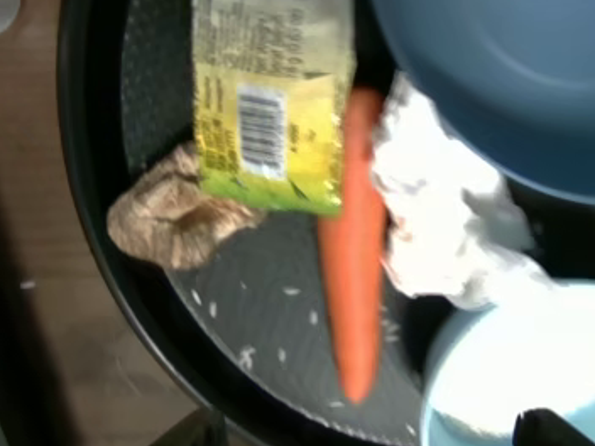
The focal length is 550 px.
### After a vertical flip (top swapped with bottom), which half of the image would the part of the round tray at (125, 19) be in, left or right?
left

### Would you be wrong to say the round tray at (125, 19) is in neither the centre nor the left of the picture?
yes

